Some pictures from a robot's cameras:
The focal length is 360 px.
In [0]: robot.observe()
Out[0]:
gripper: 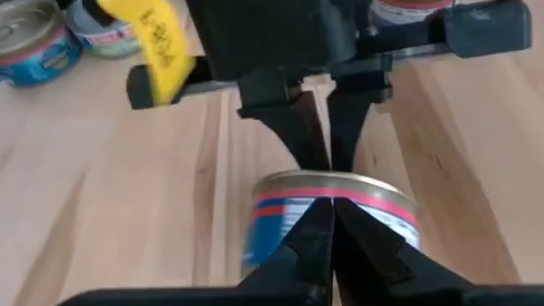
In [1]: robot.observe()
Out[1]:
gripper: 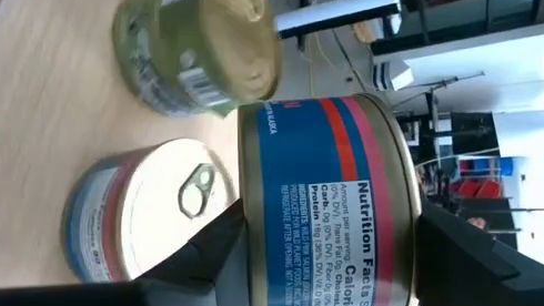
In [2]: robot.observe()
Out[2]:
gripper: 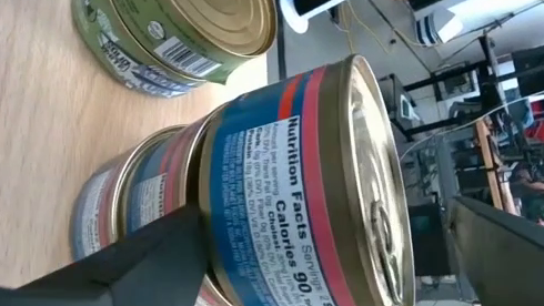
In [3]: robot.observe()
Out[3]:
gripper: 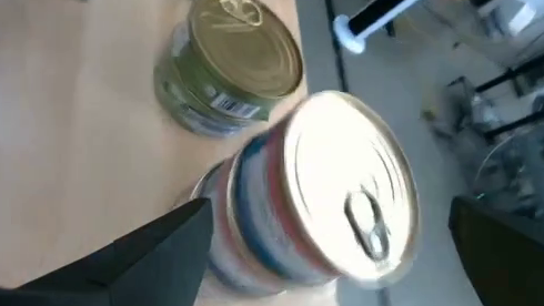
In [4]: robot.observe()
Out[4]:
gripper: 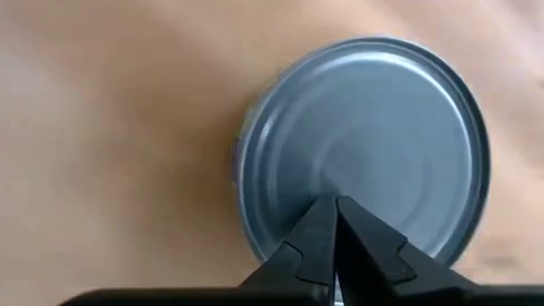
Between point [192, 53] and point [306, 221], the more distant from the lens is point [192, 53].
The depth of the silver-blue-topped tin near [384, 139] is eleven centimetres.
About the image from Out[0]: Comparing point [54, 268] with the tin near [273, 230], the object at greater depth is point [54, 268].
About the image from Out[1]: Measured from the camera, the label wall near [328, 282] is eight centimetres away.
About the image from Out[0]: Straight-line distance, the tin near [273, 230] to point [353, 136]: six centimetres.
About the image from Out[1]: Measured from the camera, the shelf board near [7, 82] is seventeen centimetres away.
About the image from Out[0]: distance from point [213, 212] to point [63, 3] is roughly thirty-four centimetres
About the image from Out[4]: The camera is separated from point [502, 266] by fifteen centimetres.
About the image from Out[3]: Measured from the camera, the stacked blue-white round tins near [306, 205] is fourteen centimetres away.
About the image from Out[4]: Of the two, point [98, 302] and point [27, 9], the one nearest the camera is point [98, 302].
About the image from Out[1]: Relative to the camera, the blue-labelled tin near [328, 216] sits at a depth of nine centimetres.
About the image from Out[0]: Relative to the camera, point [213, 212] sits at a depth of twenty-four centimetres.
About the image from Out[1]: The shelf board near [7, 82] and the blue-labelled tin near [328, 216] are sixteen centimetres apart.
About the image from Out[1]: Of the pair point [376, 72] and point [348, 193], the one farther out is point [376, 72].
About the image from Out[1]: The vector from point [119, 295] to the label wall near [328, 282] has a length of six centimetres.
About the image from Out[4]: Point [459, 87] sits eleven centimetres from the camera.
